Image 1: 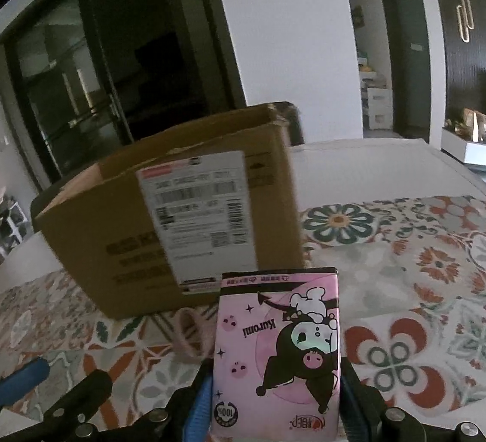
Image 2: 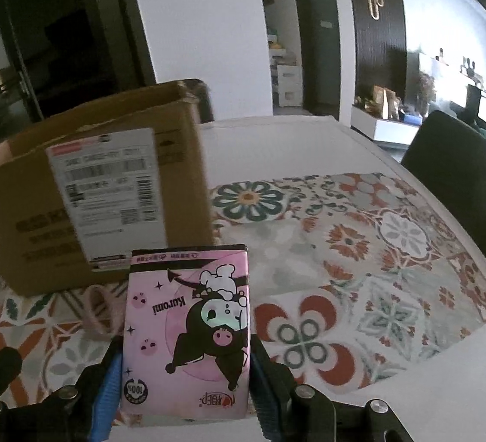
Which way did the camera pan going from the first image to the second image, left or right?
right

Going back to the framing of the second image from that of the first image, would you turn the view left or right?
right

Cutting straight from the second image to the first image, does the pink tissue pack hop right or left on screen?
right

